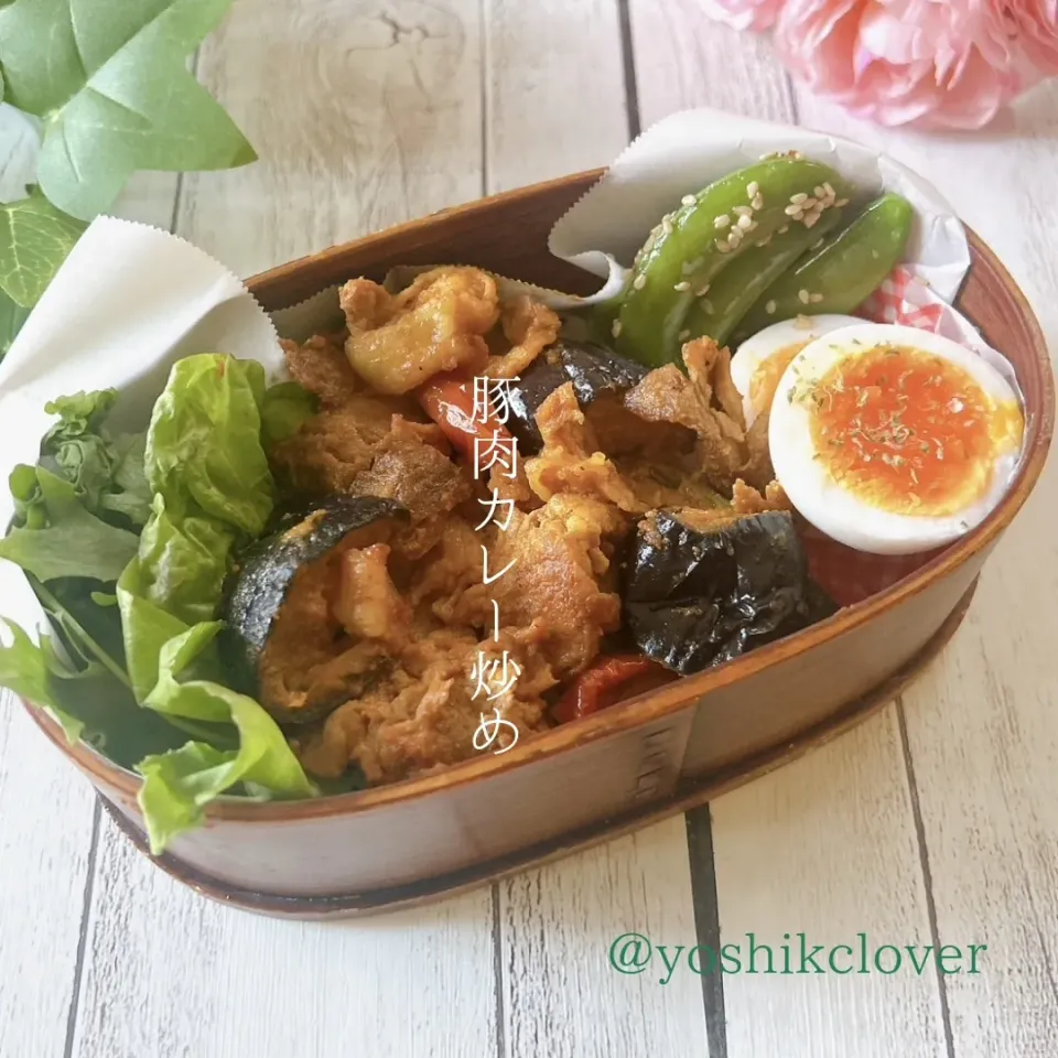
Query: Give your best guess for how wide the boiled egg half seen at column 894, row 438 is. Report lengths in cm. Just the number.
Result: 4.4
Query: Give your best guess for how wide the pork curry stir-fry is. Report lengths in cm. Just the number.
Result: 10.5
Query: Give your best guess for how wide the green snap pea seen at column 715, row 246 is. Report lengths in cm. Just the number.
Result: 1.6
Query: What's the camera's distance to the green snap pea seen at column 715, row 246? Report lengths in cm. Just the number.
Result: 35.7
